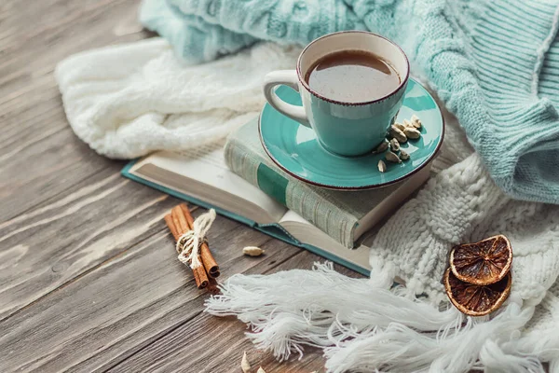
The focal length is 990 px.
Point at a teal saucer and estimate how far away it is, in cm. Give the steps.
Location: (348, 170)
Opposite edges: (266, 151), (442, 140)
Size in pixels = √((442 − 266)² + (151 − 140)²) = 176 px
True size ≈ 14.6 cm
Depth = focal length × true size ÷ size in pixels = 990 × 14.6 ÷ 176 = 82.1 cm
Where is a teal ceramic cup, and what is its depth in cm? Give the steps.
Location: (342, 115)
Opposite edges: (267, 100), (403, 92)
Size in pixels = √((403 − 267)² + (100 − 92)²) = 136 px
True size ≈ 10.9 cm
Depth = focal length × true size ÷ size in pixels = 990 × 10.9 ÷ 136 = 79.3 cm
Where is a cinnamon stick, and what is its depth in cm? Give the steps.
Location: (177, 232)
Opposite edges: (171, 210), (204, 286)
Size in pixels = √((204 − 171)² + (286 − 210)²) = 83 px
True size ≈ 7.1 cm
Depth = focal length × true size ÷ size in pixels = 990 × 7.1 ÷ 83 = 84.7 cm
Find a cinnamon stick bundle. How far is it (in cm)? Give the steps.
Location: (205, 256)
Opposite edges: (173, 207), (215, 291)
Size in pixels = √((215 − 173)² + (291 − 207)²) = 94 px
True size ≈ 8.0 cm
Depth = focal length × true size ÷ size in pixels = 990 × 8.0 ÷ 94 = 84.3 cm
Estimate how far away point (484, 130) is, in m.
0.814
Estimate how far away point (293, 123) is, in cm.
84.8
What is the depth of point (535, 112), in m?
0.810
